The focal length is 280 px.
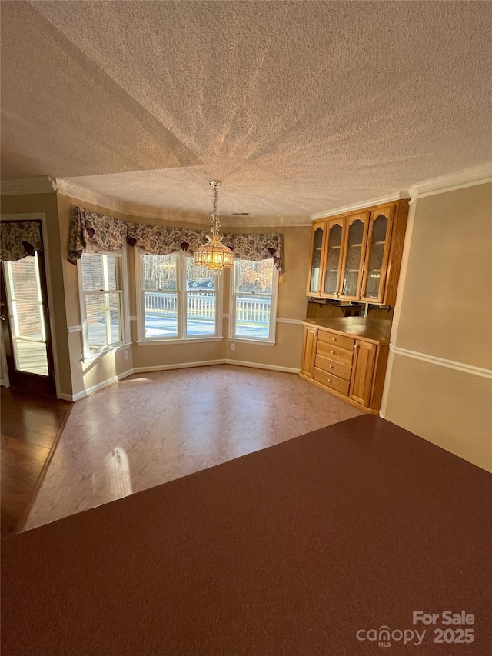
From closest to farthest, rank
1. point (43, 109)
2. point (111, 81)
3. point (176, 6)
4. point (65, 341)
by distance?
point (176, 6)
point (111, 81)
point (43, 109)
point (65, 341)

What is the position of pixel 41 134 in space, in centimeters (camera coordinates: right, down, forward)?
(-131, -125, 180)

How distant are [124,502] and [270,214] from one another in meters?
3.92

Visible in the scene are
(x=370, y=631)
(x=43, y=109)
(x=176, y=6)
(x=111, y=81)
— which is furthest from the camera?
(x=43, y=109)

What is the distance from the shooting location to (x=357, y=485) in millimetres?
586

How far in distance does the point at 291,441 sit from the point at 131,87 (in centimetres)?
166

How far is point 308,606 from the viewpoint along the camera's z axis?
14.4 inches

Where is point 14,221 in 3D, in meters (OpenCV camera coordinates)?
(-2.44, -1.12, 2.95)

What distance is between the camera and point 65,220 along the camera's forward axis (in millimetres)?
2926

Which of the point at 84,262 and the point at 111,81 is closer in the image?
the point at 111,81

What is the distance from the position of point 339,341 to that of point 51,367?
3.44 m

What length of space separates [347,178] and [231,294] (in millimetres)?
2484

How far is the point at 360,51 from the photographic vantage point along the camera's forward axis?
107cm

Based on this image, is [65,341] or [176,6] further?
[65,341]

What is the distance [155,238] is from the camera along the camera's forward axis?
3.84m

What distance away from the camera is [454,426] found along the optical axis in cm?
230

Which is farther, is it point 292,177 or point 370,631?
point 292,177

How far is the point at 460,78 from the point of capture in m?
1.19

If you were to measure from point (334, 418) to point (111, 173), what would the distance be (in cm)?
325

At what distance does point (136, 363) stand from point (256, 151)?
3.32 m

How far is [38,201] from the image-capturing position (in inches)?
112

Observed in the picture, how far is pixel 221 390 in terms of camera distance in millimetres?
3691

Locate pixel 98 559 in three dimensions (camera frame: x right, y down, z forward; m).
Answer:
(-0.22, 0.34, 0.41)
